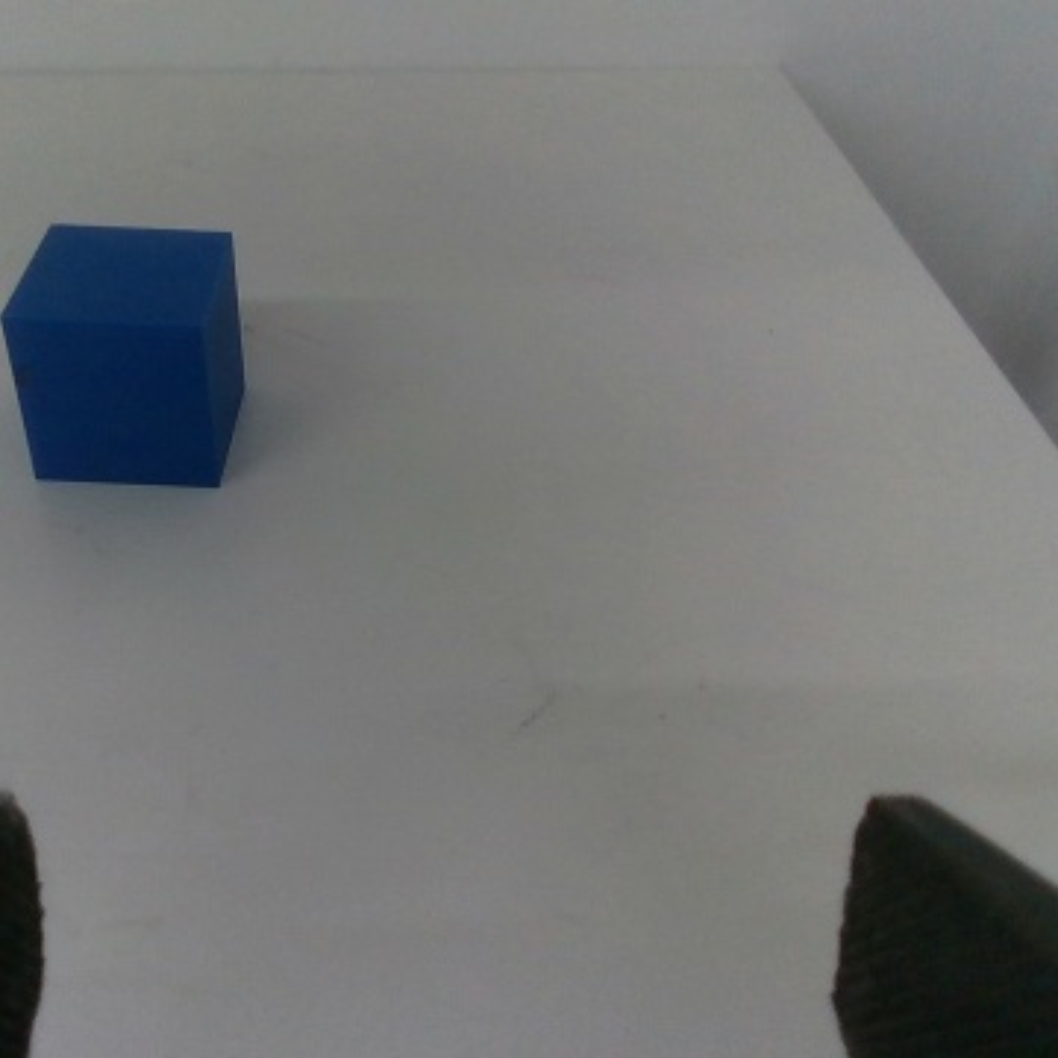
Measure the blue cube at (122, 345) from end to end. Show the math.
Real span ≈ 7.0 cm
Edges: (116, 483), (127, 231)
Apparent span = √((127 - 116)² + (483 - 231)²) = 252 px
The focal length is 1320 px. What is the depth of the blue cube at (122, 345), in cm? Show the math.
Distance = focal length × real span / apparent span = 1320 × 7.0 / 252 = 36.7 cm
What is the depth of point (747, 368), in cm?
41.2
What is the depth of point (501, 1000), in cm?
24.6
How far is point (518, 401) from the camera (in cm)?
40.0
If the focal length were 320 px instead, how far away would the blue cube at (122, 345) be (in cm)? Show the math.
Distance = focal length × real span / apparent span = 320 × 7.0 / 252 = 8.9 cm
